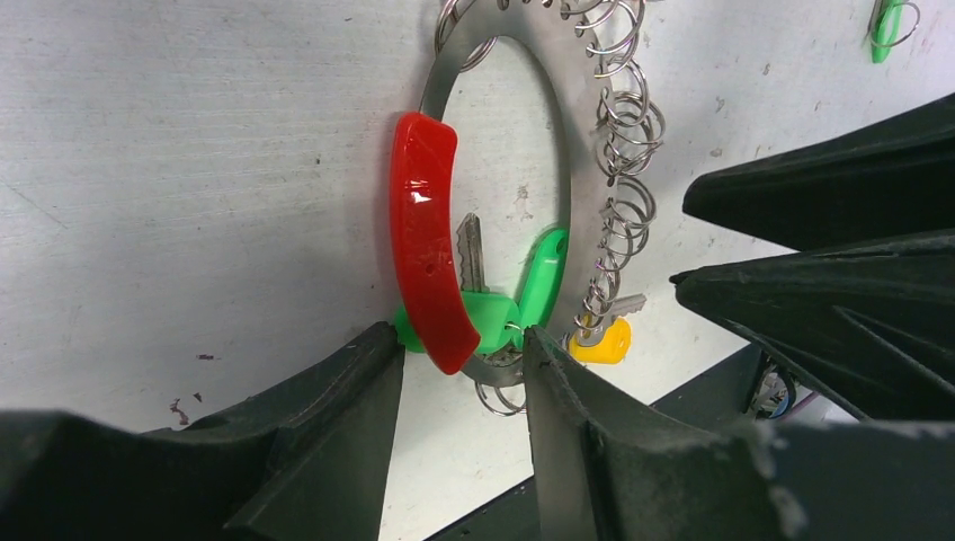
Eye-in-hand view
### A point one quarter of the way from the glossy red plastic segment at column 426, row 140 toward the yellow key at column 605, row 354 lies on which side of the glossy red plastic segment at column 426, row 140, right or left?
right

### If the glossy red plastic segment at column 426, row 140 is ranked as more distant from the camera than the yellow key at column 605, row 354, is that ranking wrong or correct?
wrong

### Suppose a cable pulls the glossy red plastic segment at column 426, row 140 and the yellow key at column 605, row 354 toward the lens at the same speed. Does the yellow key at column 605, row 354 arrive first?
no

